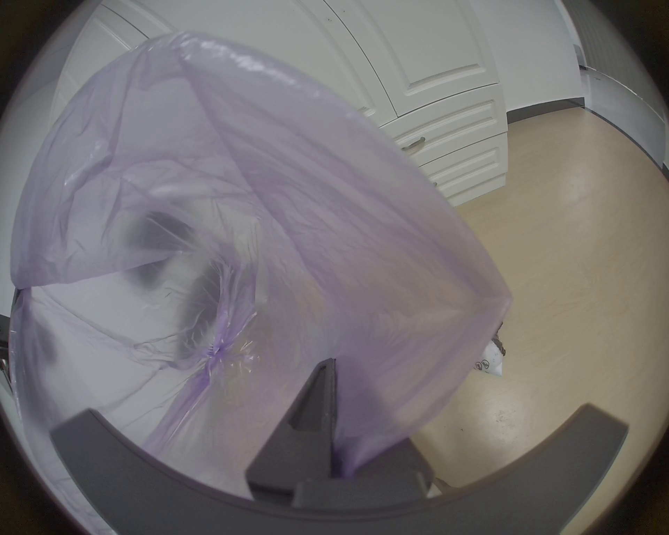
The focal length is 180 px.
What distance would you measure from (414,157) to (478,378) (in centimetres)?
69.4

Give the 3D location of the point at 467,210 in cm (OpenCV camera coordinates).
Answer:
(55.9, -24.0, 63.4)

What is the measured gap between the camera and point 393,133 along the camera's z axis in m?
0.46

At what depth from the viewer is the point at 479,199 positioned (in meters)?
0.62

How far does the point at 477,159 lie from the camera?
49.0 centimetres

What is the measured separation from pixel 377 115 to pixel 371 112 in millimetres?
20

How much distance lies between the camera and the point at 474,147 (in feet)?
1.50

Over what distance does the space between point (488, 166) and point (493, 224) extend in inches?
8.95

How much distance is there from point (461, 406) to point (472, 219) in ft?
2.15

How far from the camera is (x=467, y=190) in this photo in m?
0.60

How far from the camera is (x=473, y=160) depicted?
0.50m

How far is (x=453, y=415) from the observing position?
34.4 centimetres

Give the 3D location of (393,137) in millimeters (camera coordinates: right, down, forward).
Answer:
(182, -402, 466)

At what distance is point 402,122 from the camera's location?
0.42 m

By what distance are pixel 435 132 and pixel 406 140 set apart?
9.9cm

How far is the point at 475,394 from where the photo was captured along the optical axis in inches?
13.44

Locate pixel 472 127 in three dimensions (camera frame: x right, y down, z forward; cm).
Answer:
(45.5, -46.2, 40.7)
